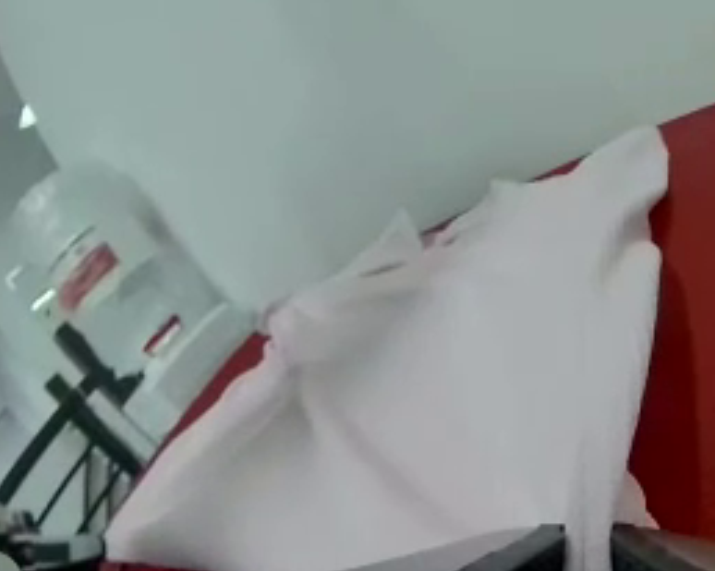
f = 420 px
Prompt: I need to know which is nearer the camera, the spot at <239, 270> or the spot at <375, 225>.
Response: the spot at <375, 225>

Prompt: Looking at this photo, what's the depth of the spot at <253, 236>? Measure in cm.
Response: 94.8 cm

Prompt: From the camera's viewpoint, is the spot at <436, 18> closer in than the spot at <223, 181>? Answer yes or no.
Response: yes

